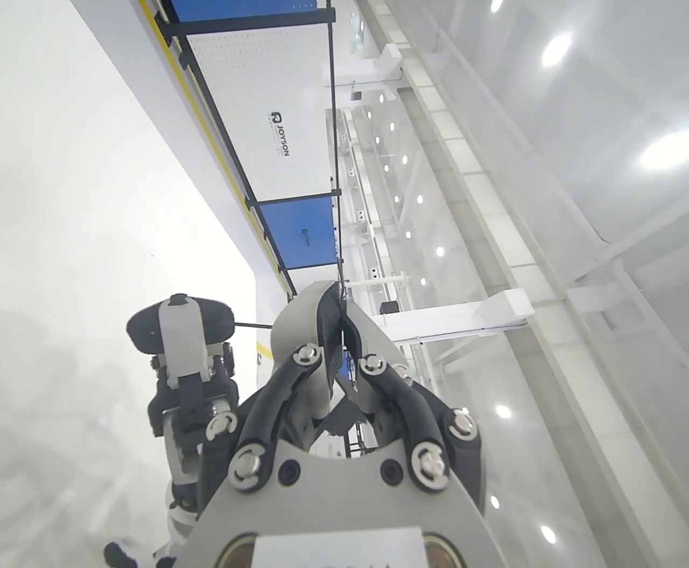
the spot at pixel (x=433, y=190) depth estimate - 526.2 centimeters
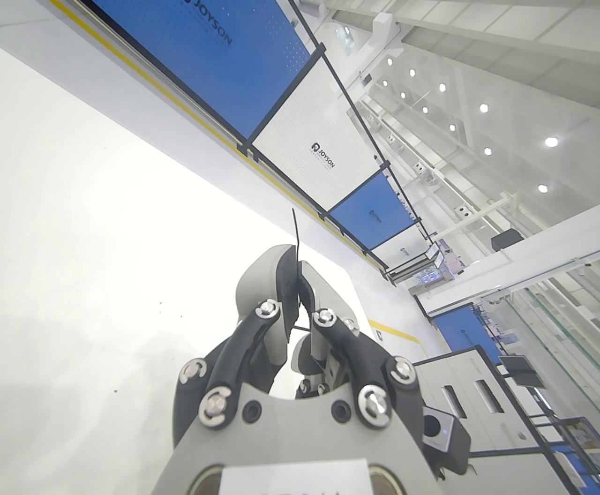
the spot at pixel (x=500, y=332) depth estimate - 461.2 centimeters
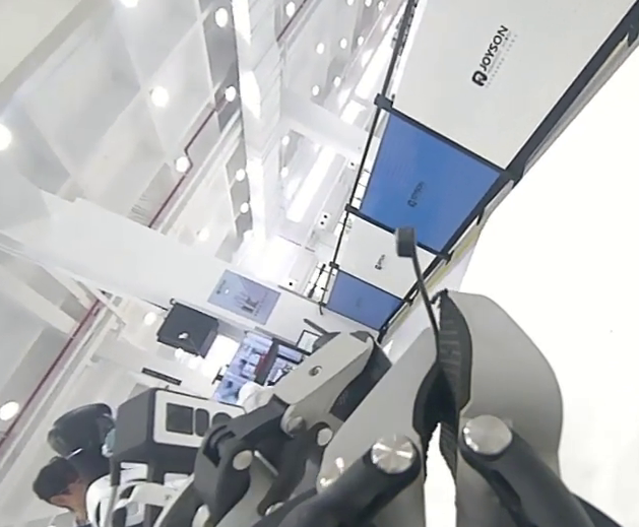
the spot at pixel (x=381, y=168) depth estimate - 370.1 centimeters
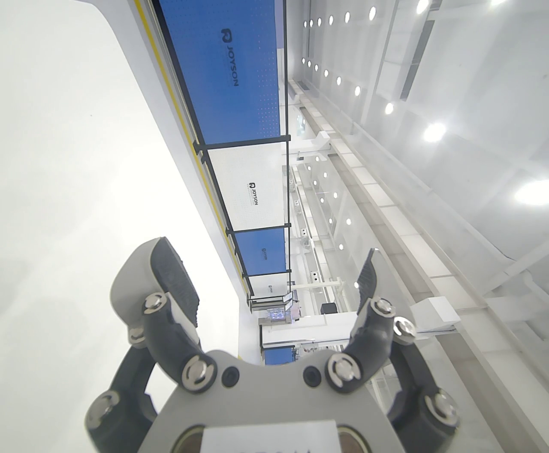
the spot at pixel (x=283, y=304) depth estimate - 384.9 centimeters
